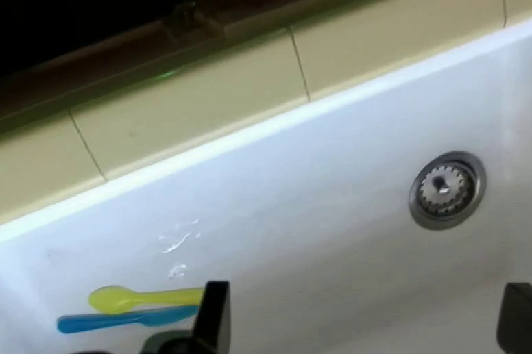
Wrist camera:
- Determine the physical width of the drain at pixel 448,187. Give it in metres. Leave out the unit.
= 0.109
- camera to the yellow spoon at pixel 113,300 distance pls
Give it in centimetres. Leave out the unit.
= 60.0
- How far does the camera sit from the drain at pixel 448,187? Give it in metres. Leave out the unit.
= 0.649
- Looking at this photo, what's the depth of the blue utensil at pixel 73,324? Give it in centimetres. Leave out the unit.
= 59.7
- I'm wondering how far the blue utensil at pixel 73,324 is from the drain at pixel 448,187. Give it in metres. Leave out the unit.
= 0.496
